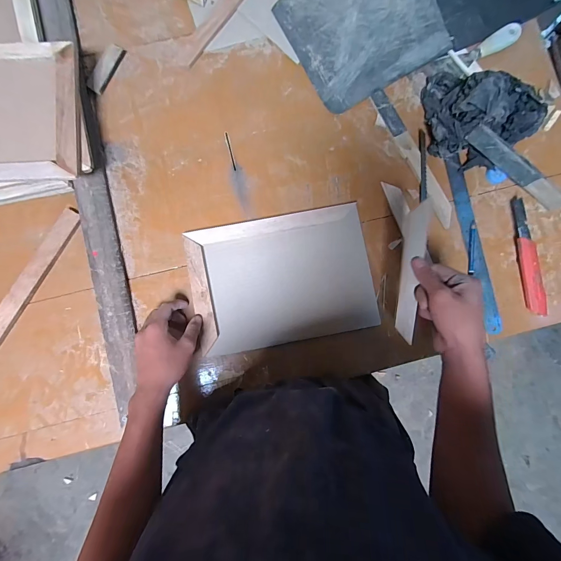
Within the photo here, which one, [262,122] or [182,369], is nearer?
[182,369]

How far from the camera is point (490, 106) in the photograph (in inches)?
18.90

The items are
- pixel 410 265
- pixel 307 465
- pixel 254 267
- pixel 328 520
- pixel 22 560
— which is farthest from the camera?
pixel 22 560

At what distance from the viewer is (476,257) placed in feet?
1.747

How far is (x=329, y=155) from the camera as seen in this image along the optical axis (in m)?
0.541

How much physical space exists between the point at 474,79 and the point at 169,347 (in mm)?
595

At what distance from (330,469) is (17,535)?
5.478 ft

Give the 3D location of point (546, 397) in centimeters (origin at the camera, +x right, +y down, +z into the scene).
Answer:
(110.2, 48.5, 129.4)

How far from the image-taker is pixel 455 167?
0.544m

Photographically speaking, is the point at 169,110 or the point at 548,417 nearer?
the point at 169,110

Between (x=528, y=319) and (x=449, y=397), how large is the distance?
272 millimetres

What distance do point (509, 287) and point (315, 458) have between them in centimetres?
48.7

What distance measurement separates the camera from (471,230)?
53.4 cm

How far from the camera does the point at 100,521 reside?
0.326m

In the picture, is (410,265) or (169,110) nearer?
(410,265)

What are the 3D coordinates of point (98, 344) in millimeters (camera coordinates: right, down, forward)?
(-294, 103, 505)

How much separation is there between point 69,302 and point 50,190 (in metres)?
0.184

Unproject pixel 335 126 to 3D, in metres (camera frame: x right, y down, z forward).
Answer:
(0.097, -0.269, 0.547)

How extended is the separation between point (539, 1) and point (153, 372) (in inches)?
34.89

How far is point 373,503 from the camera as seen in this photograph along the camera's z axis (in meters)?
0.209

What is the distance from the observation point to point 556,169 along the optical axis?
21.88 inches

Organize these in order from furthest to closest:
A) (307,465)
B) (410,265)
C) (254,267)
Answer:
1. (254,267)
2. (410,265)
3. (307,465)

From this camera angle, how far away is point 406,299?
42.8cm
